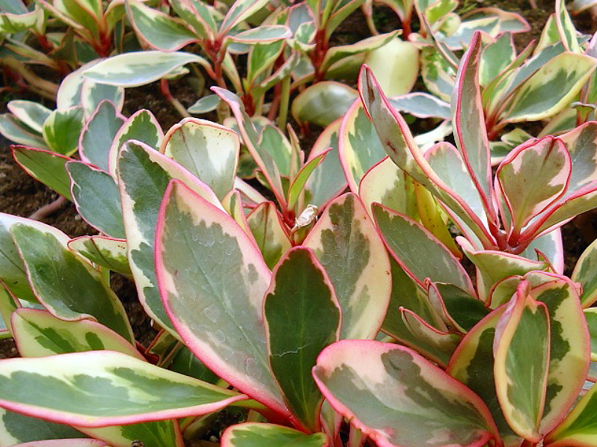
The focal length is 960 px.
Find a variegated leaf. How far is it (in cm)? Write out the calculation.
Location: (216, 297)
Endpoints: (173, 183), (279, 412)
Span in pixels = √((279 - 173)² + (412 - 183)²) = 252 px
Physical span ≈ 8.6 cm
Distance = focal length · physical span / span in pixels = 960 · 8.6 / 252 = 32.8 cm
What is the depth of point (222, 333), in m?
0.33
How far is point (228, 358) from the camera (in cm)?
32.6
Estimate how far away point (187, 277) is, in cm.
32.5
